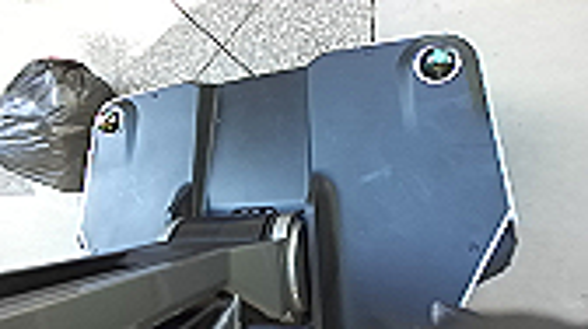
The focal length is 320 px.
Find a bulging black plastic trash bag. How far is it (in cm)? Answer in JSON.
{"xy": [54, 96], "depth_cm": 74.4}
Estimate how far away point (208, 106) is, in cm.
54.9
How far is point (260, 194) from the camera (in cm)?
48.6
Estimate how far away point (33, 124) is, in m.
0.74
